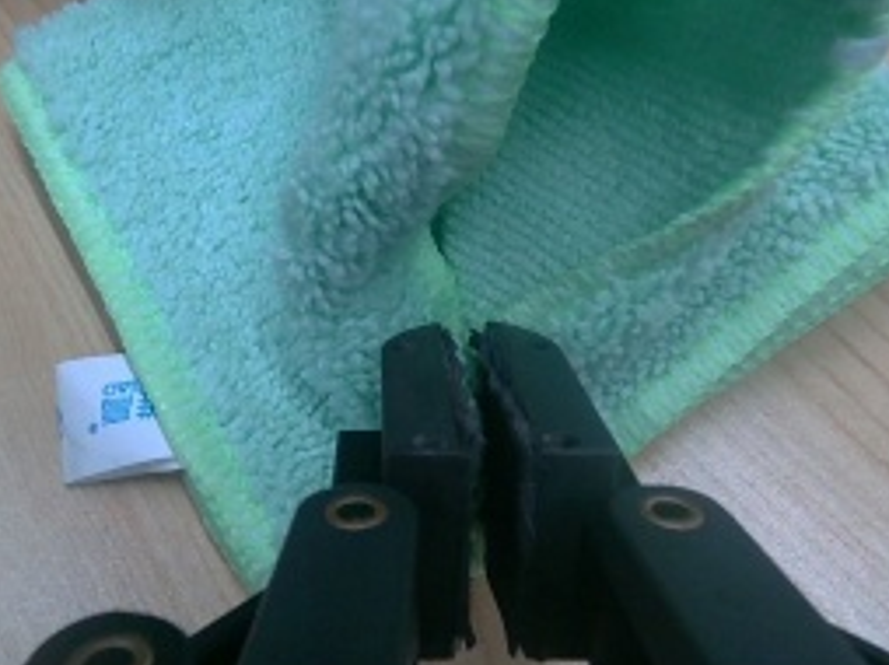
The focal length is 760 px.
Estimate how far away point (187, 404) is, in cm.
10.4
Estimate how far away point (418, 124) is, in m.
0.09
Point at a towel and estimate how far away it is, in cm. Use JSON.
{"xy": [572, 131], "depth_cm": 11.5}
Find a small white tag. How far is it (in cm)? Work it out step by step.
Position in the image: (113, 442)
Opposite edges: (105, 358), (122, 473)
Size in pixels = sqrt((122 - 105)**2 + (473 - 358)**2) = 116 px
Real size ~ 1.9 cm
Distance from the camera = focal length * real size / size in pixels = 760 * 1.9 / 116 = 12.4 cm
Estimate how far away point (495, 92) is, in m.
0.09
